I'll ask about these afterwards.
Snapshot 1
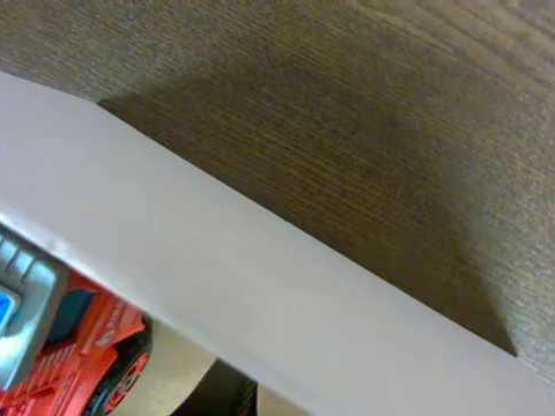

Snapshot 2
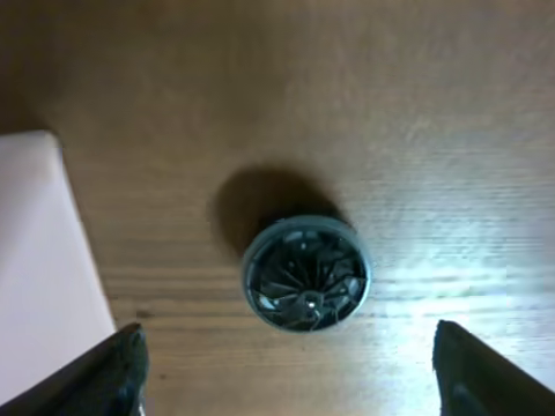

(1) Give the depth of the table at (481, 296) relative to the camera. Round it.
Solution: approximately 7 in
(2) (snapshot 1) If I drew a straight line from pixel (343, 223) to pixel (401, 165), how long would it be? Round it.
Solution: approximately 1 in
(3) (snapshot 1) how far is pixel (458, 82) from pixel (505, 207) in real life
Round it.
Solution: approximately 2 in
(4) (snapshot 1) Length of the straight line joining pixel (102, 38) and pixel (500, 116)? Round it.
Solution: approximately 6 in
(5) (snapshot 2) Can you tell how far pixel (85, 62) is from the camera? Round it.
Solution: approximately 5 in
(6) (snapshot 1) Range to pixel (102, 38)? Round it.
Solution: approximately 6 in
